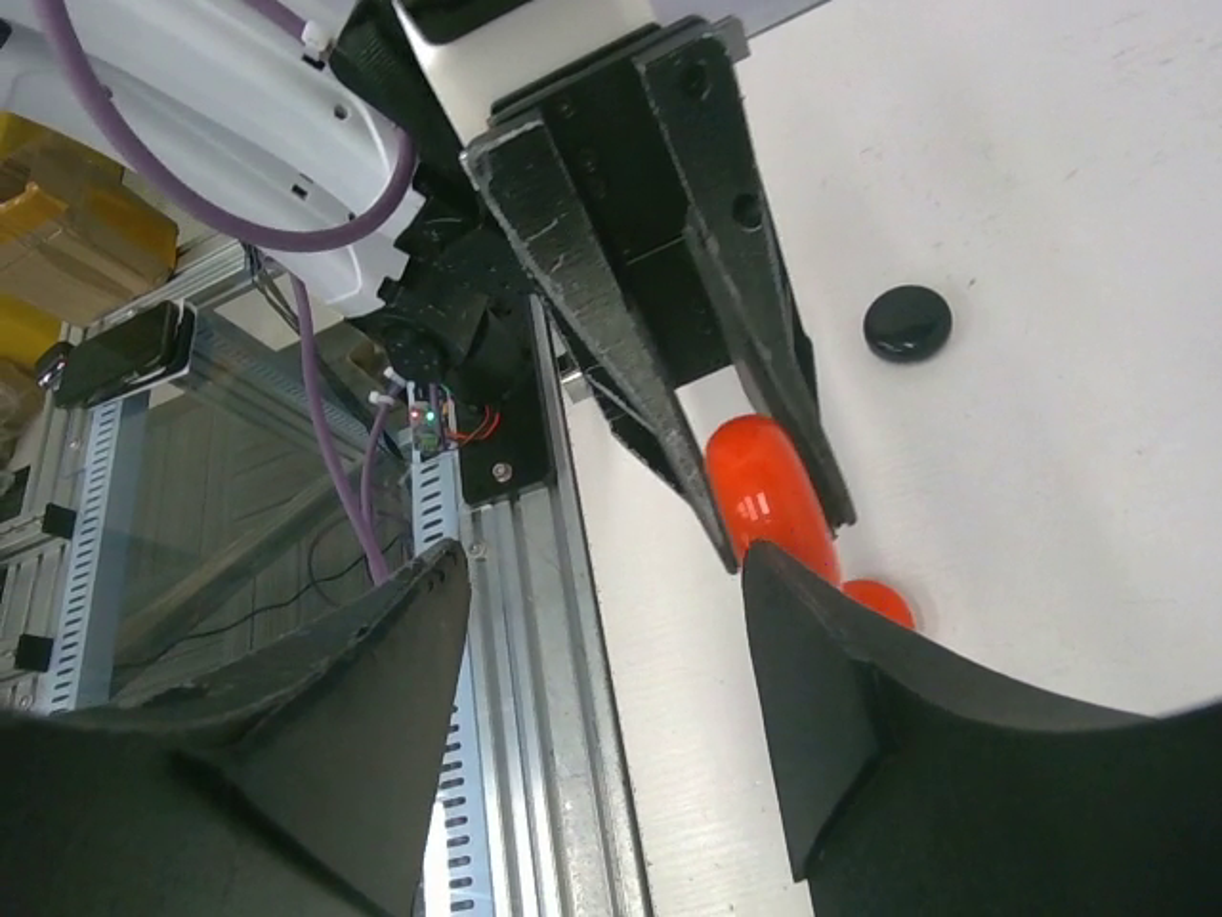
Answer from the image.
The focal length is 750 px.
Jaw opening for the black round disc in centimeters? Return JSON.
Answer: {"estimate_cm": 5}
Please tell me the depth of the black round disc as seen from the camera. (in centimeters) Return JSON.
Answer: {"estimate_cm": 43}
